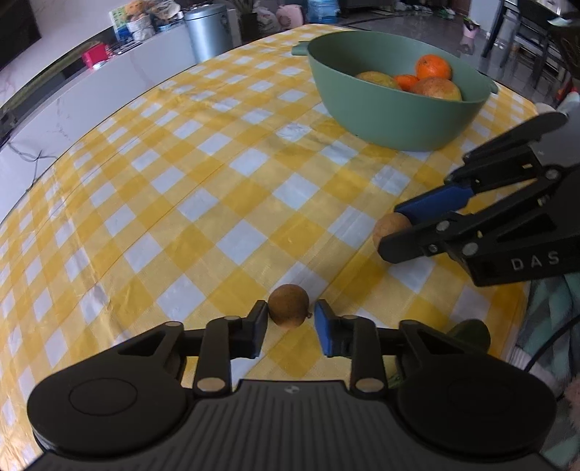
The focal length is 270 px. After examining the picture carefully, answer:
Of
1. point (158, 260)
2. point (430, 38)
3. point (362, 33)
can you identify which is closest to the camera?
point (158, 260)

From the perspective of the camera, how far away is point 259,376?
15.0cm

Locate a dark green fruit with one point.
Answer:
[469, 333]

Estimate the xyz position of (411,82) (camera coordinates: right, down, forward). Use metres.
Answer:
(0.146, -0.193, 0.261)

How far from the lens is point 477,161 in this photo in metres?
0.133

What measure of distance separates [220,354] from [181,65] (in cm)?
183.4

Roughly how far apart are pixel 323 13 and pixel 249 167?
8.301 feet

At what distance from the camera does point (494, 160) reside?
0.393 ft

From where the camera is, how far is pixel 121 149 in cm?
28.4

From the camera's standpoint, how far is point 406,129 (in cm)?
19.9

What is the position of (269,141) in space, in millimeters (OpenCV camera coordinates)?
(-22, -102, 261)

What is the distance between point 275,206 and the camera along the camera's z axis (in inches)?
8.51

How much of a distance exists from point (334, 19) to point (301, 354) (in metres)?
2.760

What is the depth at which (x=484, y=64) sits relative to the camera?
1550 millimetres

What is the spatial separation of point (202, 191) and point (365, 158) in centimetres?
15.3

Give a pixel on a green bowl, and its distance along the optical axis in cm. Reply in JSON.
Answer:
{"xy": [362, 108], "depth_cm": 20.0}

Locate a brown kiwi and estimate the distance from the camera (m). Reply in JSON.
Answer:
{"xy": [289, 306], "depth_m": 0.146}

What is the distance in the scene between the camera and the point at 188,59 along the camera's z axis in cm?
134.1

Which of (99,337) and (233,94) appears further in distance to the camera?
(233,94)

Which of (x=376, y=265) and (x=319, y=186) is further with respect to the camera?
(x=319, y=186)
